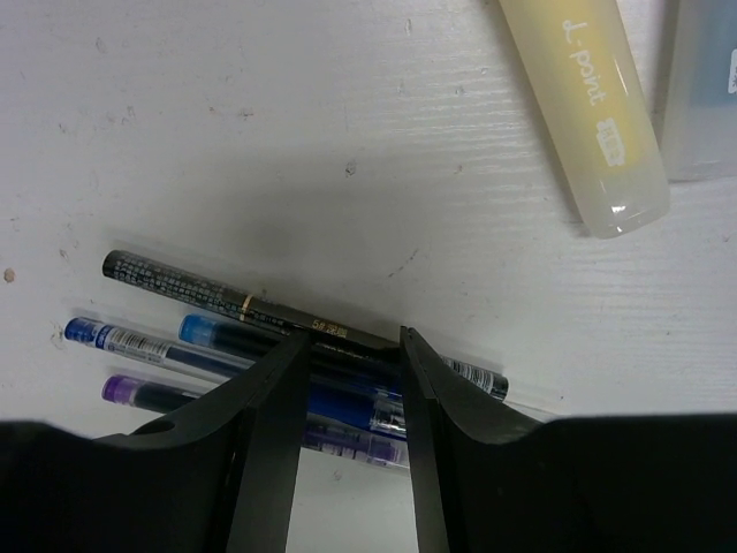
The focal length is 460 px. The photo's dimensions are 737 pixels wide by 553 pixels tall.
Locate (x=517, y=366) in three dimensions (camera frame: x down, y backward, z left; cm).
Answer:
(3.1, -15.9, -5.1)

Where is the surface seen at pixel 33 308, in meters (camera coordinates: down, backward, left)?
(0.010, -0.164, 0.123)

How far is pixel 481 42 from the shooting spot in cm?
12.1

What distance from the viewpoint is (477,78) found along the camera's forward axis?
0.12 m

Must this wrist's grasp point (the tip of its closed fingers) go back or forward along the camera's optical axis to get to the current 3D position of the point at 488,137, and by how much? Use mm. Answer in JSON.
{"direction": "back", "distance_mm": 19}

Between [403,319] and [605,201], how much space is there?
7.1 centimetres

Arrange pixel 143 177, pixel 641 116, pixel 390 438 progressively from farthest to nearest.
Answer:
pixel 390 438, pixel 143 177, pixel 641 116

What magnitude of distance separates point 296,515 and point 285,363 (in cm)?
12.0

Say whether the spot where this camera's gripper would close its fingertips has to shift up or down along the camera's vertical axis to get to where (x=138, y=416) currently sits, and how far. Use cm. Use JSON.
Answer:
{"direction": "down", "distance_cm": 3.5}

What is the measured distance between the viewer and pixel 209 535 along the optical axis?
63 millimetres

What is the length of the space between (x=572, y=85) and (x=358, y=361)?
0.10 metres

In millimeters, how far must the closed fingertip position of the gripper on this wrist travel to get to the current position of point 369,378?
16

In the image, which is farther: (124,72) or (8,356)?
(8,356)

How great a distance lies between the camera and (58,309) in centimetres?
16.4

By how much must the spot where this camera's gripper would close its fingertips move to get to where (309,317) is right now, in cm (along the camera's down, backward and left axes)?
(-0.6, -0.5, 1.6)

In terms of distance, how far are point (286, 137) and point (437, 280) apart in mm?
65

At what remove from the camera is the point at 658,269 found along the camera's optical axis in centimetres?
14.2

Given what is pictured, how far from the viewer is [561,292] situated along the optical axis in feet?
0.48

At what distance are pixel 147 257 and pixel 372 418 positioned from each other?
0.311 feet

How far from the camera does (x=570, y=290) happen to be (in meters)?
0.15

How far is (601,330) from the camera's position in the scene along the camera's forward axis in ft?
0.50

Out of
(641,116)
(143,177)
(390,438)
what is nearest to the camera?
(641,116)

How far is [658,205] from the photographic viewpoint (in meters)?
0.12

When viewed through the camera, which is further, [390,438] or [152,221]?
[390,438]

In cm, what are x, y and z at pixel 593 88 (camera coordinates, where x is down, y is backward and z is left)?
(-4.7, -11.0, -5.4)

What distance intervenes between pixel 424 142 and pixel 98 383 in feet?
0.50
